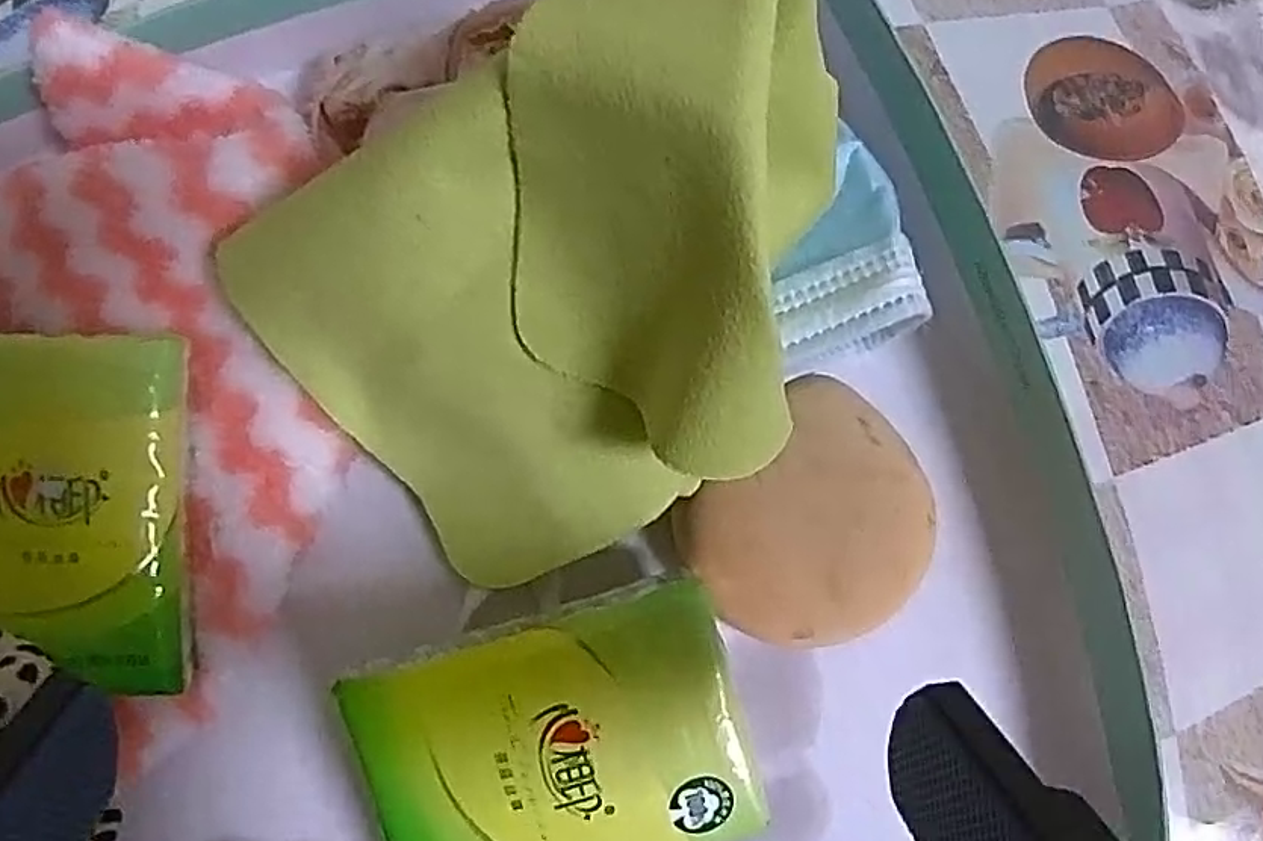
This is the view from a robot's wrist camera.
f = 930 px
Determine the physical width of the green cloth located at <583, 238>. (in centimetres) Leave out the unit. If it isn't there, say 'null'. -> 7.0
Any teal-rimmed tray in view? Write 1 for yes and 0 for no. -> 1
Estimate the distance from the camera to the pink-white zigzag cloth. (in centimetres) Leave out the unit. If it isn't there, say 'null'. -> 17.0
